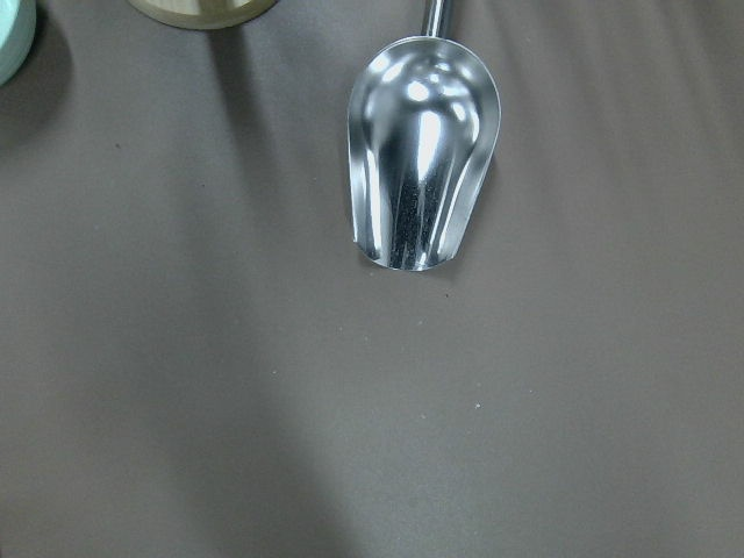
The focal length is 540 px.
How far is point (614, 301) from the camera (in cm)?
38.0
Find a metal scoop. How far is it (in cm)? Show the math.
Position in the image: (424, 157)
Edges: (424, 26), (424, 270)
Apparent size = 270 − 26 = 244 px
Physical size ≈ 16.8 cm
Distance = focal length × physical size ÷ apparent size = 540 × 16.8 ÷ 244 = 37.2 cm
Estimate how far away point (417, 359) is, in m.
0.374
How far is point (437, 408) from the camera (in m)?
0.373
